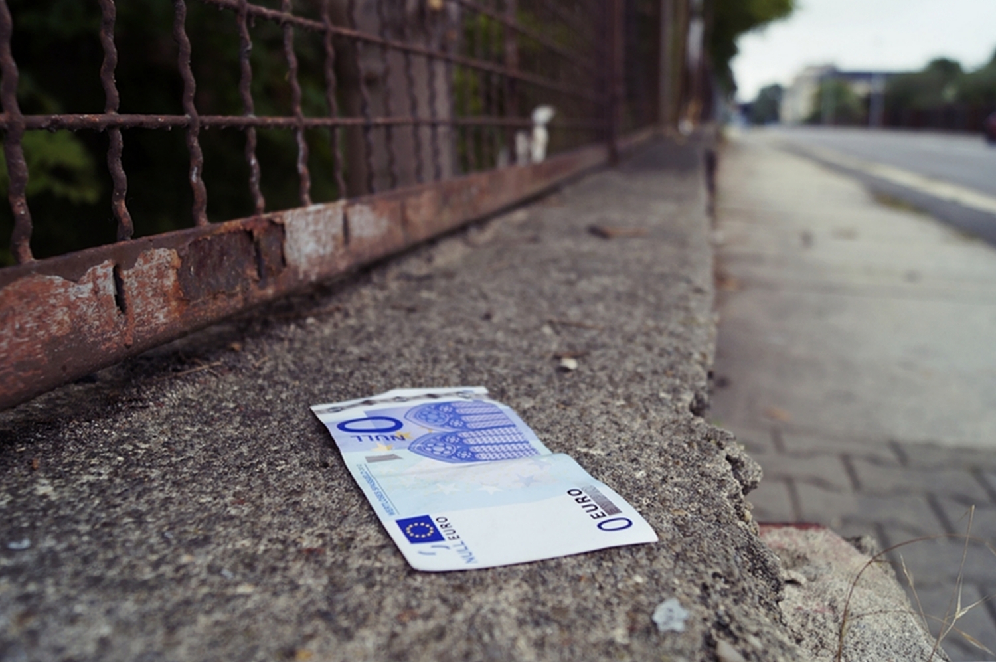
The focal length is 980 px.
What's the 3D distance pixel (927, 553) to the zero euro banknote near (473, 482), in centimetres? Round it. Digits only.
28
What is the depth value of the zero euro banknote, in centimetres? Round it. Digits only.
34
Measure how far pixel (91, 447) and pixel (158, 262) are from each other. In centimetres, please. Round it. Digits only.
8
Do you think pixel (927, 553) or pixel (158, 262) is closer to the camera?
pixel (158, 262)
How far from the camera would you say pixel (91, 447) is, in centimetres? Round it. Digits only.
34
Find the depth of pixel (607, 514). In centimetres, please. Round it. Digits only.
32
